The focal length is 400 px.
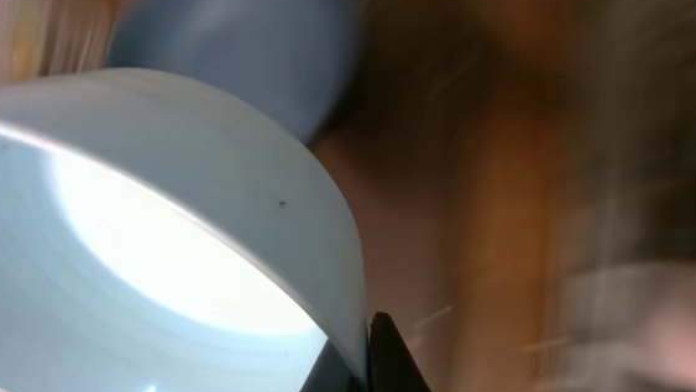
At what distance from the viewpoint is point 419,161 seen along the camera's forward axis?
31.1 cm

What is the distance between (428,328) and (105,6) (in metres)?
0.427

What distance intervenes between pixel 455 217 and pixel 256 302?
196mm

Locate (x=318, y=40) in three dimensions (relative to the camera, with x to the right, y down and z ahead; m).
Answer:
(-0.024, -0.126, 0.327)

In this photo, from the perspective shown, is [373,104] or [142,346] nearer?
[142,346]

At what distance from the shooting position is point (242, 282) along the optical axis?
0.448 feet

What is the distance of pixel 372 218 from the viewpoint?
0.311 meters

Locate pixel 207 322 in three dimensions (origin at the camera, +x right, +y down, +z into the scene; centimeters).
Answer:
(-5.1, 4.6, 14.6)

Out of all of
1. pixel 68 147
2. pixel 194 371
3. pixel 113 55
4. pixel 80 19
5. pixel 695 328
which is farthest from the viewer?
pixel 80 19

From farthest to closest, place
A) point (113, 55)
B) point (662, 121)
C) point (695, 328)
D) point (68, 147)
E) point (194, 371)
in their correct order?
point (113, 55) → point (662, 121) → point (695, 328) → point (194, 371) → point (68, 147)

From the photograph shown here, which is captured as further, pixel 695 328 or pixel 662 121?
pixel 662 121

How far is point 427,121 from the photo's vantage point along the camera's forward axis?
0.314 m

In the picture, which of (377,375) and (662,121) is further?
(662,121)

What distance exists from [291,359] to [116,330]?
0.062 meters

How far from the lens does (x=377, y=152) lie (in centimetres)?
31.9

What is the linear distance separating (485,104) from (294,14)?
0.169m

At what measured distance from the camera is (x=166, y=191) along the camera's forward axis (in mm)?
64

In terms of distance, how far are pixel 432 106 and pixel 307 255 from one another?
0.263 metres

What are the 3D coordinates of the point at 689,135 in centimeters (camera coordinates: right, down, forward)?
(23.6, -4.2, 27.1)

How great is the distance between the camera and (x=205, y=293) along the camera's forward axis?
0.142 meters

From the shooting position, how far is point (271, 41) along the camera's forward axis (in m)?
0.346

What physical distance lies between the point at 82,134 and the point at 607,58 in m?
0.340

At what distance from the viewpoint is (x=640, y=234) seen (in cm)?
26.8
